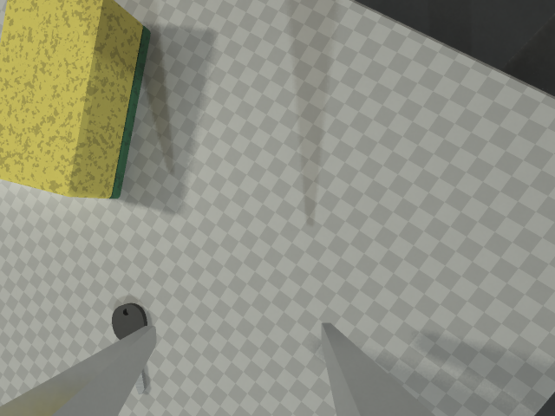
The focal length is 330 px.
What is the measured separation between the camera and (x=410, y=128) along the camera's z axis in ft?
0.50

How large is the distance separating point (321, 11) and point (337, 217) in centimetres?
10.3

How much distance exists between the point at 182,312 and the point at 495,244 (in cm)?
15.9

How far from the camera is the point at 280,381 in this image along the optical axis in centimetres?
16.8

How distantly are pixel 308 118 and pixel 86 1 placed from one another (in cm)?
12.1

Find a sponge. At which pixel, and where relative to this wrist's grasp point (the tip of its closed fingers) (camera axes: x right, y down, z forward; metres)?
(69, 94), offset (-0.086, -0.106, 0.027)

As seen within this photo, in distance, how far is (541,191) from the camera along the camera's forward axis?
0.456 ft

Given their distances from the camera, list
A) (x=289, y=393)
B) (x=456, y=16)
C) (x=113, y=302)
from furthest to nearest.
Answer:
(x=456, y=16)
(x=113, y=302)
(x=289, y=393)

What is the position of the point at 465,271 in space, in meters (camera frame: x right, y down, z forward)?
(0.084, 0.029, 0.146)

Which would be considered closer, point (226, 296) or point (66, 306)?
point (226, 296)

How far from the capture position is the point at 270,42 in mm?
170

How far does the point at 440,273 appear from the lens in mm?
149

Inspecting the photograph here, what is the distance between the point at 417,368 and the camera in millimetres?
151

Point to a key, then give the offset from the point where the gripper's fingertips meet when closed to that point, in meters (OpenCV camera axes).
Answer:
[127, 326], offset (-0.070, 0.017, 0.055)

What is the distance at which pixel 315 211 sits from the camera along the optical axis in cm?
16.4

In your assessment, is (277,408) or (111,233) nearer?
(277,408)

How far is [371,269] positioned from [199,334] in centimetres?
9.9

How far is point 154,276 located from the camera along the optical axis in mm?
187

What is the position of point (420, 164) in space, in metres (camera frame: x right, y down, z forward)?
(0.066, -0.020, 0.151)
